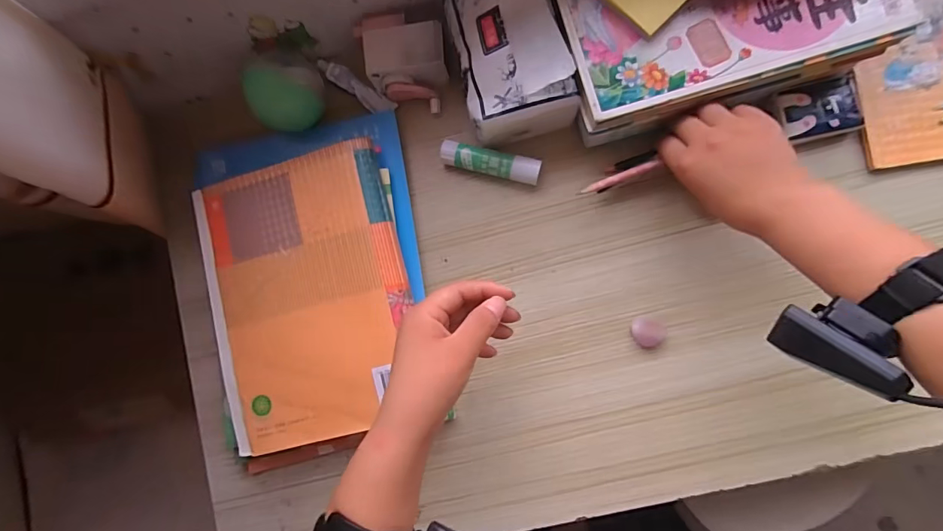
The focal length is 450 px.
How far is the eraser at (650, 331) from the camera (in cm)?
41.2
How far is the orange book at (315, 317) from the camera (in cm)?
42.3
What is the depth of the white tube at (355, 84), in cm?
46.5
